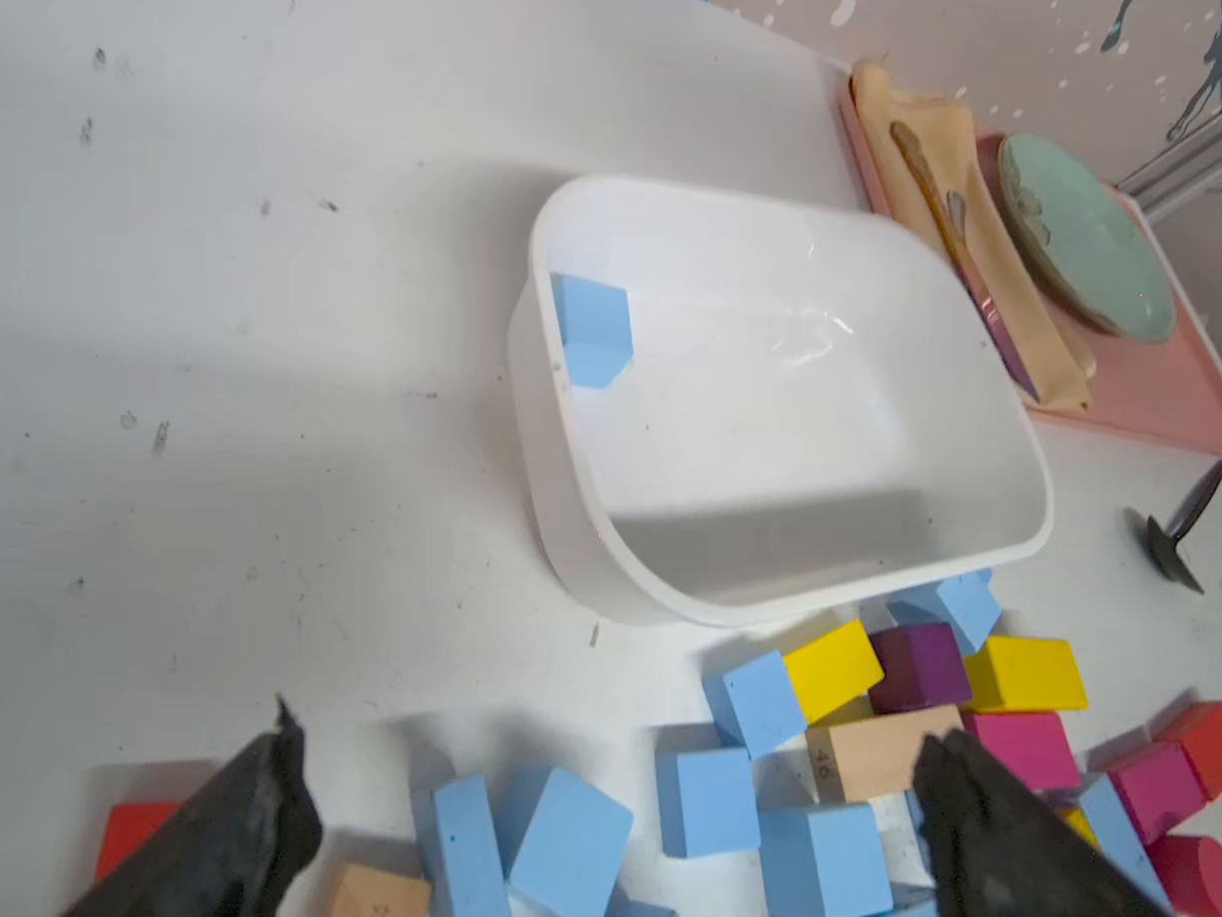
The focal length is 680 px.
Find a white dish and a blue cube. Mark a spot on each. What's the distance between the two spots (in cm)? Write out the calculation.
White dish: at (803, 463), depth ≈ 33.5 cm
Blue cube: at (708, 804), depth ≈ 22.8 cm
Difference across the image ≈ 11.3 cm
Depth difference = 33.5 − 22.8 = 10.7 cm
Distance = √(difference across the image² + depth difference²) = √(11.3² + 10.7²) = 15.6 cm
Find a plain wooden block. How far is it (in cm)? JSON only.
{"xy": [379, 905], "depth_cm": 17.8}
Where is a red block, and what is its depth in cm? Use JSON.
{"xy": [1206, 732], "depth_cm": 36.2}
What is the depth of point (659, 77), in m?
0.429
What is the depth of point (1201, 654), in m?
0.420
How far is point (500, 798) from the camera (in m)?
0.214
